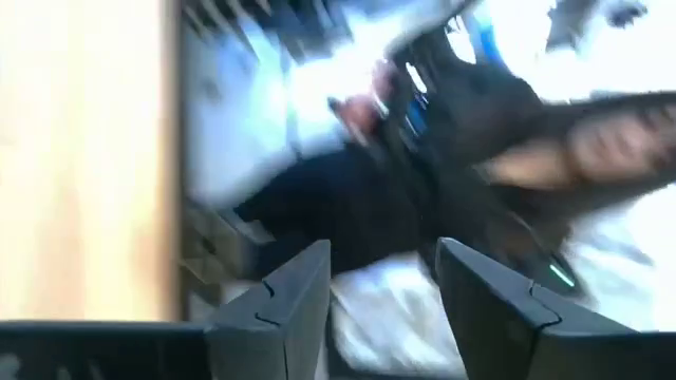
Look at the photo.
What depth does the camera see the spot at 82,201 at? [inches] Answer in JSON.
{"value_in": 9.4}
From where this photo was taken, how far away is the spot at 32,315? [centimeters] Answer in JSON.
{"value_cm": 20.7}
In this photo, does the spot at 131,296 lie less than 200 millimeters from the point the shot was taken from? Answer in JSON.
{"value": false}
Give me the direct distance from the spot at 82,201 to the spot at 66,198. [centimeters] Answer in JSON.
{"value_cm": 1.1}
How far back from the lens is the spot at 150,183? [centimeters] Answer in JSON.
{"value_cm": 28.9}
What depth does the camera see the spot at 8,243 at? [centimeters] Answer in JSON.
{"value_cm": 19.9}
